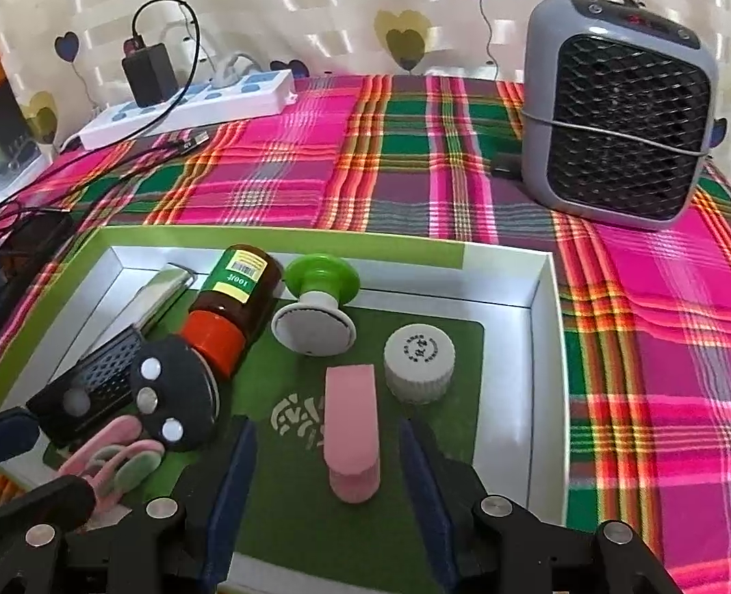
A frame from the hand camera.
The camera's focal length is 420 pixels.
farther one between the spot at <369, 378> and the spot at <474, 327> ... spot at <474, 327>
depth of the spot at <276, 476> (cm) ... 14
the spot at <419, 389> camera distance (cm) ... 15
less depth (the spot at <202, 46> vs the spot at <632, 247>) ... spot at <632, 247>
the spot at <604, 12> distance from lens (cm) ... 15
